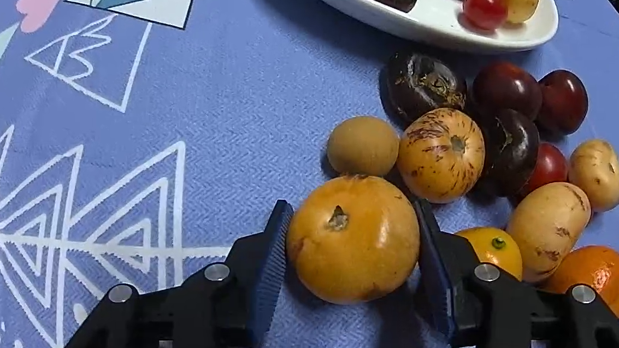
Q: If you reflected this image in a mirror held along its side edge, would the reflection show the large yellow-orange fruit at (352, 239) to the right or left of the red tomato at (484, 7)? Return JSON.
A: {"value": "right"}
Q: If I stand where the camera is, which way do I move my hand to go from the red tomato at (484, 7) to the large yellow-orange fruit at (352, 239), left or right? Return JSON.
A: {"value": "left"}
